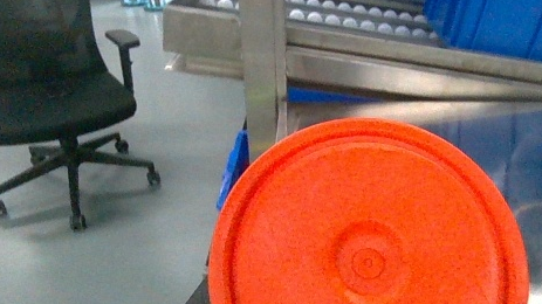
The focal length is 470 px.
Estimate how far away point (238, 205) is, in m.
0.070
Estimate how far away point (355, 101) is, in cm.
78.4
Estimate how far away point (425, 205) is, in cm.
6.9
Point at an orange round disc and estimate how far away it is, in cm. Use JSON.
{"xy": [369, 273], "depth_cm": 6.9}
